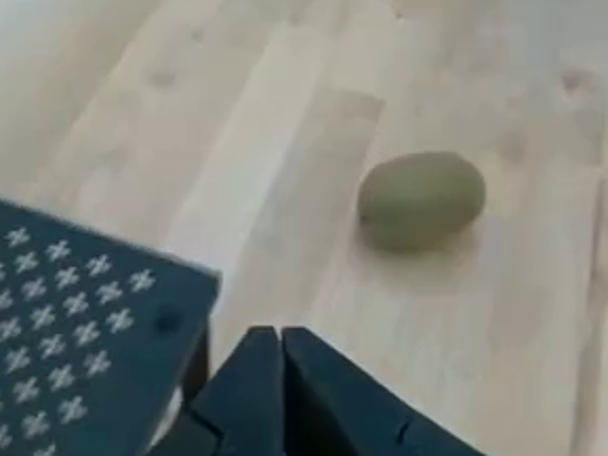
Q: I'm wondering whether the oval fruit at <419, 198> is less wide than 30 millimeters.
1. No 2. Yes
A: 1
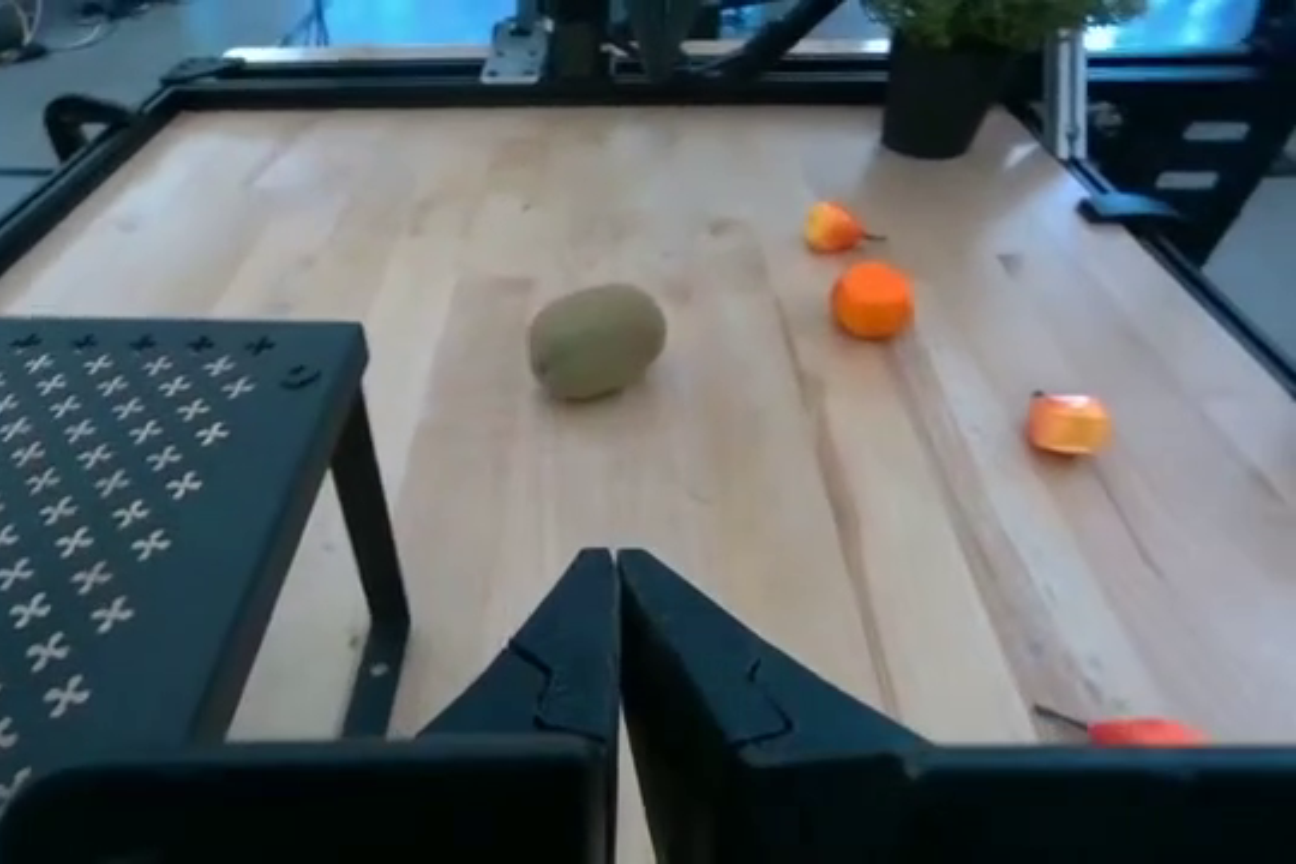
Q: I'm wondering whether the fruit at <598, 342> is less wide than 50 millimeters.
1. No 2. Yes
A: 1
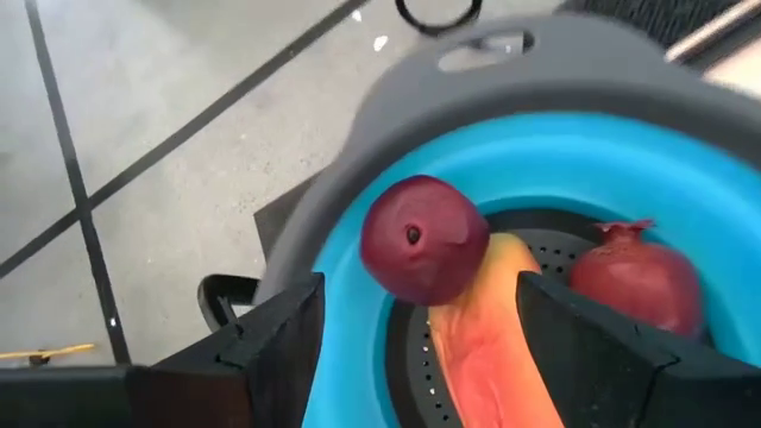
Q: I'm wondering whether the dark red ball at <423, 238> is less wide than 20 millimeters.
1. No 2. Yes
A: 1
